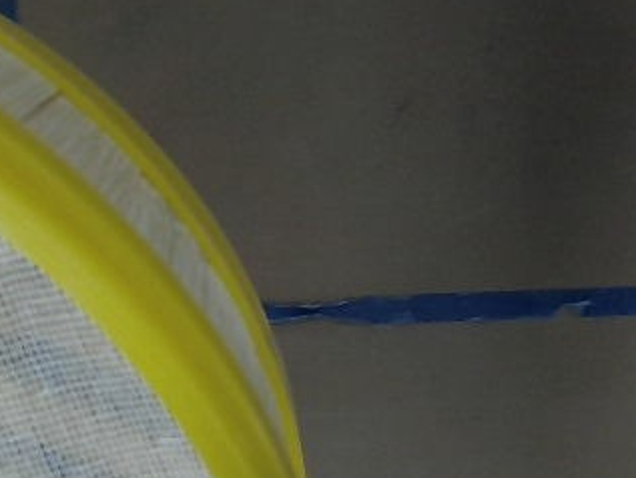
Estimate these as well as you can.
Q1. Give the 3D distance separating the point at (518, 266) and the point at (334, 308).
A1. 6.1cm

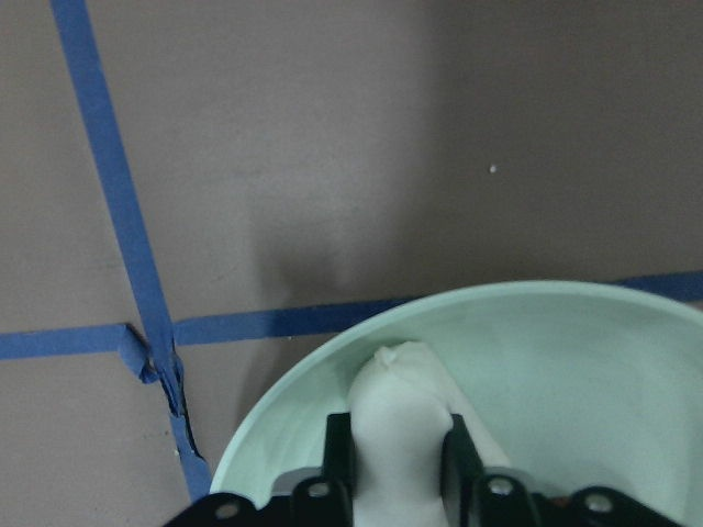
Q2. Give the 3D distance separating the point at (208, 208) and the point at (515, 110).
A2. 9.4cm

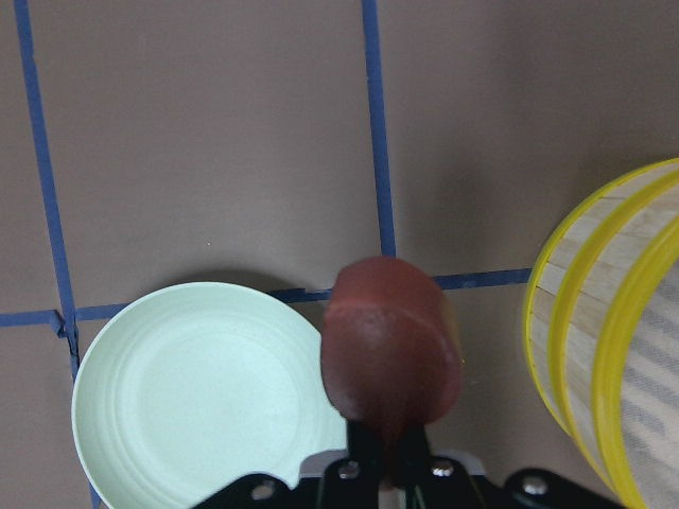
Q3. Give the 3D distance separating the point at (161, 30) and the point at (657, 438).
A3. 39.6cm

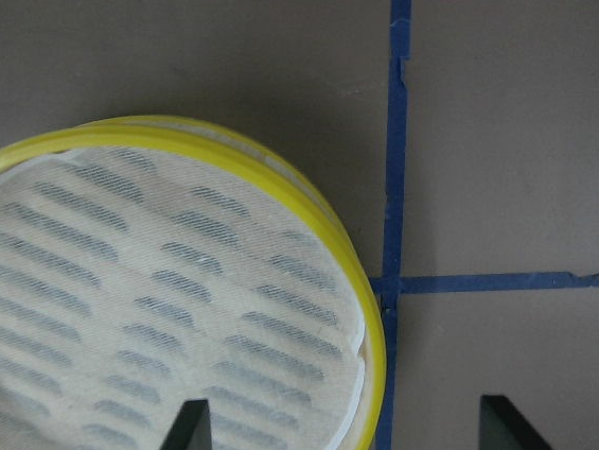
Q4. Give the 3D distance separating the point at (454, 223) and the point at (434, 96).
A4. 6.8cm

